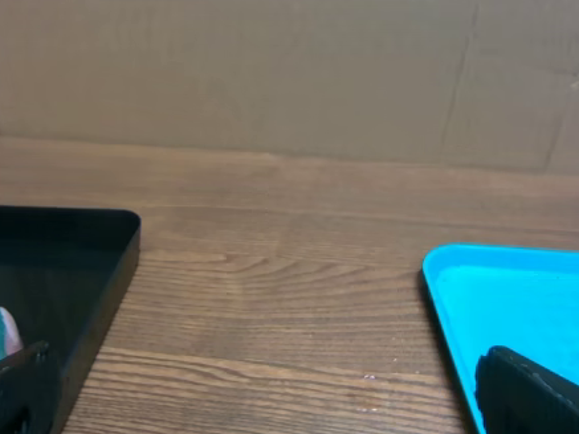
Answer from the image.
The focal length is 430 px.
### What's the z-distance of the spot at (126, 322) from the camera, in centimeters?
about 32.4 cm

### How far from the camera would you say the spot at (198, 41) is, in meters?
about 0.563 m

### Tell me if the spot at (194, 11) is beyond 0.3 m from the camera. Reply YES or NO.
YES

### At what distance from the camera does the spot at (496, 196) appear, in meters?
about 0.535 m

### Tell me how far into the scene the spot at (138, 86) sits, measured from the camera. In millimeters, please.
about 598 mm

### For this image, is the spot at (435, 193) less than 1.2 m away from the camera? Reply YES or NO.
YES

